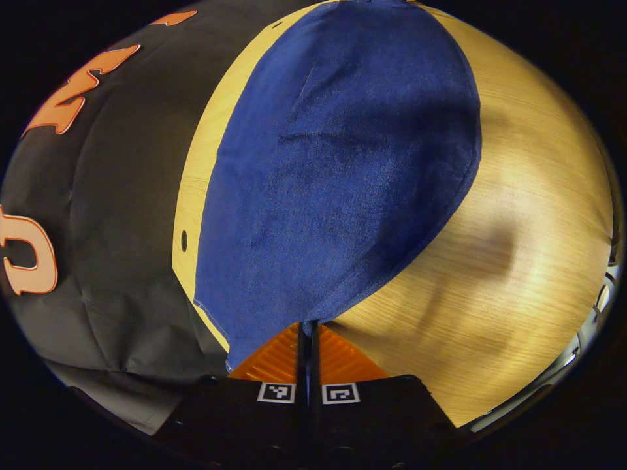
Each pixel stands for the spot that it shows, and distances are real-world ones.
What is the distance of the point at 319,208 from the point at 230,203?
159mm

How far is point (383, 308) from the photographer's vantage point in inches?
5.77

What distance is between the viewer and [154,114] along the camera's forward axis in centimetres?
35.0

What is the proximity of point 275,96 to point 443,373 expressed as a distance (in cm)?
37.1

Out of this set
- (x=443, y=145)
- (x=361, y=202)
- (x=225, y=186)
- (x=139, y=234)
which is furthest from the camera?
(x=139, y=234)

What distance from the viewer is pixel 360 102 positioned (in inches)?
5.44

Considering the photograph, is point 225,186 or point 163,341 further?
point 163,341

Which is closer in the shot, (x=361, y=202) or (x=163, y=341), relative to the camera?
(x=361, y=202)

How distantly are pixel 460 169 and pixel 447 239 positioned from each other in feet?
0.171

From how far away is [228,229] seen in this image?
27.4 centimetres

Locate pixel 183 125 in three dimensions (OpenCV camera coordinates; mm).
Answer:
(-379, -369, 445)

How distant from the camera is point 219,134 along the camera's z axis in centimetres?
35.5

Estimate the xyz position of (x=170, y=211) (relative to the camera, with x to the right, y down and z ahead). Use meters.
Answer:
(-0.448, -0.085, 0.541)

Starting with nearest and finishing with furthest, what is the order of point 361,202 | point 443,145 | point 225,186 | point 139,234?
point 443,145, point 361,202, point 225,186, point 139,234

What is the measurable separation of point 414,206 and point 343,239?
0.059m

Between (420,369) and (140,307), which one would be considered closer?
(420,369)

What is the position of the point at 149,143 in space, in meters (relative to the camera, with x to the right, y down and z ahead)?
(-0.447, -0.289, 0.387)

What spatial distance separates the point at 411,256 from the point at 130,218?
0.658 metres

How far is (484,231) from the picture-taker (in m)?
0.100

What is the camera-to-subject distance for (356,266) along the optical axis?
14.8 cm

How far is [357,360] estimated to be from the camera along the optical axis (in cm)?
9.0

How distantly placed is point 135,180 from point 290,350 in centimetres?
61.3

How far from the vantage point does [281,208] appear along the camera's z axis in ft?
0.652
